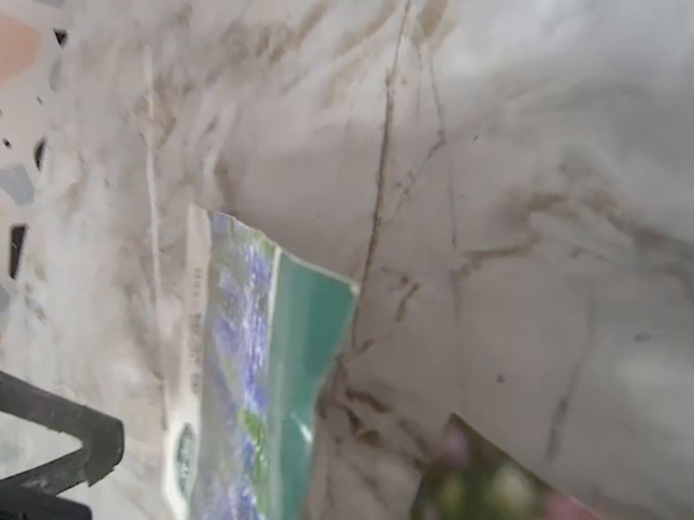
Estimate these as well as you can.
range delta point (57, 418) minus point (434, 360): 49 mm
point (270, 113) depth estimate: 202 mm
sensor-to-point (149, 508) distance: 242 mm
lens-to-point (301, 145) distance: 187 mm
